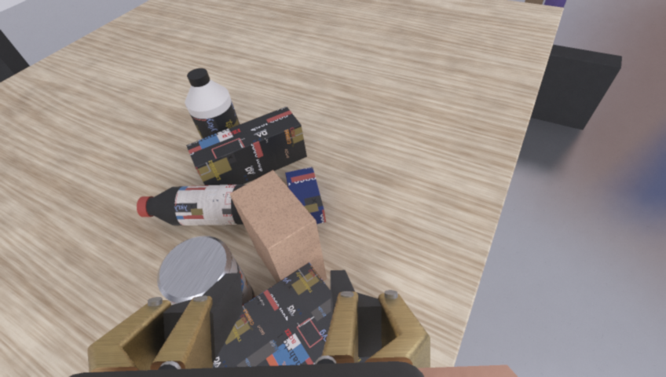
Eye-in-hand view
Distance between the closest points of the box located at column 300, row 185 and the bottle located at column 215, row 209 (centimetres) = 5.2 cm
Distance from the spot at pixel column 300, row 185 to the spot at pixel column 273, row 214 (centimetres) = 15.8 cm
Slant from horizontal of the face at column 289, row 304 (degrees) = 0 deg
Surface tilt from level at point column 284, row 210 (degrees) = 0 deg
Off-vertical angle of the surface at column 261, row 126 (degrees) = 90 deg
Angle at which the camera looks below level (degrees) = 50 deg
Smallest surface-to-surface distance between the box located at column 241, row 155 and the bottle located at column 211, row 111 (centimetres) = 2.3 cm
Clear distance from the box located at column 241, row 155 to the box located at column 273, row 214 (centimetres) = 12.3 cm
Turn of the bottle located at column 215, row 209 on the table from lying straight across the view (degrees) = 2 deg
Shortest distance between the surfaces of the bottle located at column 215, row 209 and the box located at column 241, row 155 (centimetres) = 0.6 cm
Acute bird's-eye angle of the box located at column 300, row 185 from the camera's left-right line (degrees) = 77 deg
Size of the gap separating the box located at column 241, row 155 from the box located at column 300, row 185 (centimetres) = 4.1 cm
